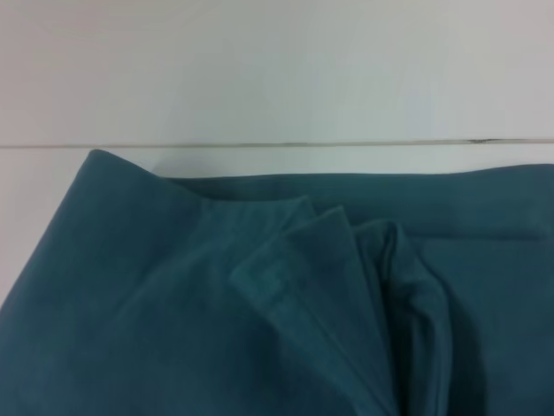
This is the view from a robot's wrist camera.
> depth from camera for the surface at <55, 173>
39.3 cm.
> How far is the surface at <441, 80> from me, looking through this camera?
33.1 cm.
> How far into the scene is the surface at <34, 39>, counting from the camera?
51.6 cm.
